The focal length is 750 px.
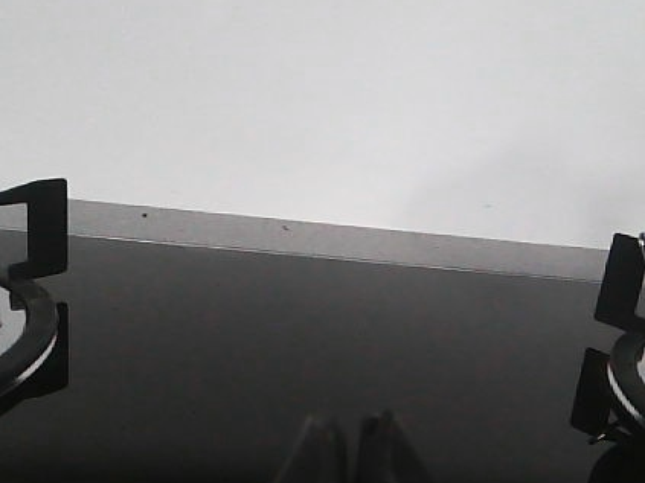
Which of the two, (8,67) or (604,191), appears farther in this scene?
(604,191)

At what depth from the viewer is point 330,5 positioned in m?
0.529

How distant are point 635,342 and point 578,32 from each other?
25.9 cm

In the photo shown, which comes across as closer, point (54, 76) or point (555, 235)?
point (54, 76)

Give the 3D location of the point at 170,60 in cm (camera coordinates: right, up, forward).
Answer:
(-10.7, 12.7, 53.8)

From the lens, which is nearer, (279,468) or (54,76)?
(279,468)

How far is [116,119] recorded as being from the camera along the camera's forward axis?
55.3 centimetres

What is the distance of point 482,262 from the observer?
530 millimetres

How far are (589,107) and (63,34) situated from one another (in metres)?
0.379

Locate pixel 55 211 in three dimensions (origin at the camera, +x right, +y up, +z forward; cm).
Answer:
(-13.4, 1.5, 38.7)

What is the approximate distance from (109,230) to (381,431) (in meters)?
0.438

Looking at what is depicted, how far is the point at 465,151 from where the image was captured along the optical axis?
0.566 meters

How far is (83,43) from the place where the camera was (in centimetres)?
53.4

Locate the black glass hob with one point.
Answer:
[310,331]

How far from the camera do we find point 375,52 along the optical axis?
0.540 meters

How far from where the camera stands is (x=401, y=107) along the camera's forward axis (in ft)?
1.818

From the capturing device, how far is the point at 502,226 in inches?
23.02

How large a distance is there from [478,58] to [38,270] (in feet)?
1.090
